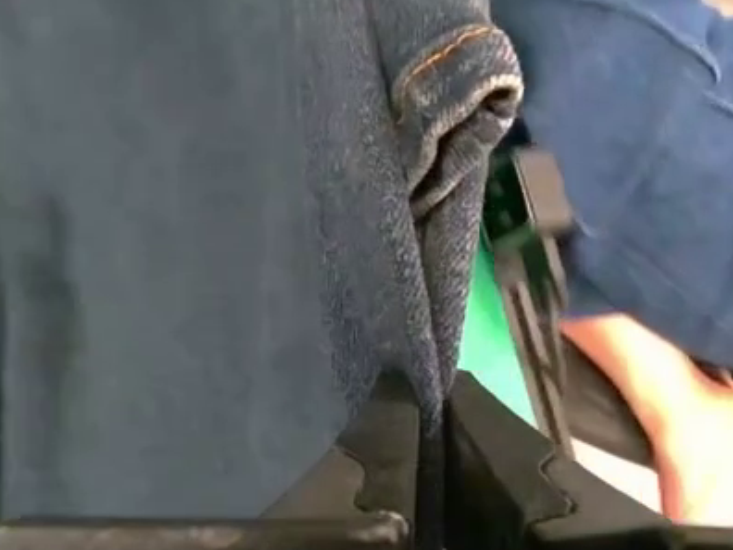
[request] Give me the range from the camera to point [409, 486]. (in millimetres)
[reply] Close to 65 mm.
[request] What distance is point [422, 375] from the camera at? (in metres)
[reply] Somewhere near 0.09 m.
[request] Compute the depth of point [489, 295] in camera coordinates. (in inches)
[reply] The depth is 14 in.
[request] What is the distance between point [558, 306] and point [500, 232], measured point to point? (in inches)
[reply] About 2 in.
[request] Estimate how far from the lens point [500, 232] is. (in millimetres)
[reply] I'd estimate 327 mm.
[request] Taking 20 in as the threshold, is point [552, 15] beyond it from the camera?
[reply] No.
